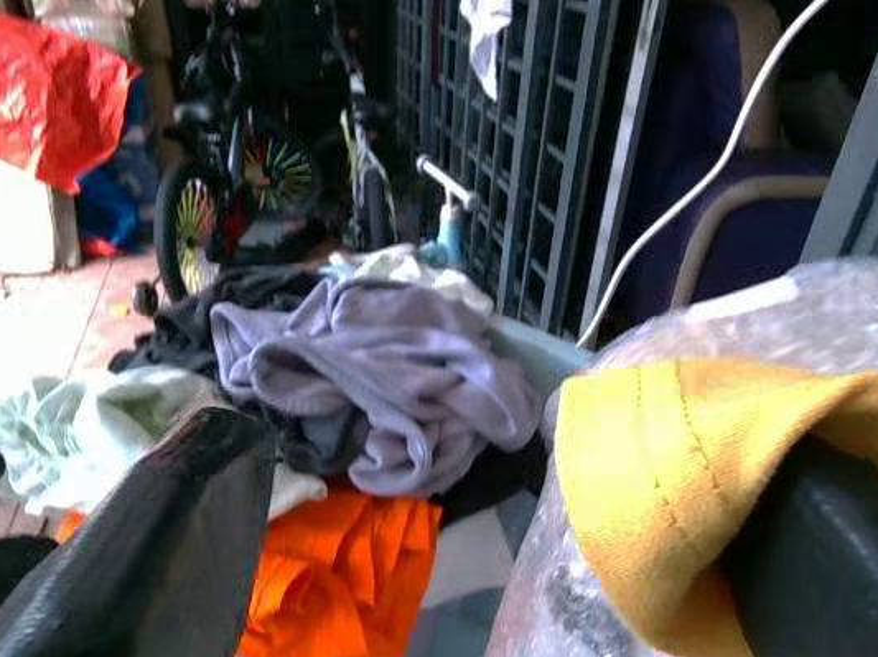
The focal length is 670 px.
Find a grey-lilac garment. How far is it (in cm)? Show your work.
Pixel: (401, 353)
Edges: (224, 387), (531, 387)
Span in the image = 531 - 224 = 307 px
Actual span ≈ 21.2 cm
Depth = focal length * actual span / span in the image = 670 * 21.2 / 307 = 46.3 cm
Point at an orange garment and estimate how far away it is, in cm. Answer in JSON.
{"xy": [346, 560], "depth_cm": 42.4}
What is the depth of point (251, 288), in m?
0.560
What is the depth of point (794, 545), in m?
0.071
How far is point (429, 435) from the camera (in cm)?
43.4
